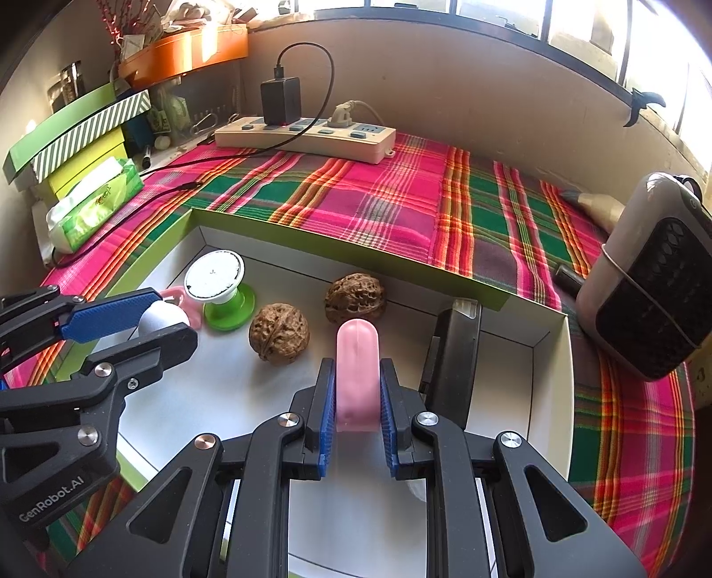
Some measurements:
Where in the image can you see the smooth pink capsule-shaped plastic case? [357, 360]
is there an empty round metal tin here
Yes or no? No
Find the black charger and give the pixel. [281, 100]
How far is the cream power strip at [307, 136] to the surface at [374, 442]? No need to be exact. Approximately 31 cm
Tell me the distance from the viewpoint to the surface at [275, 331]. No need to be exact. Approximately 12 cm
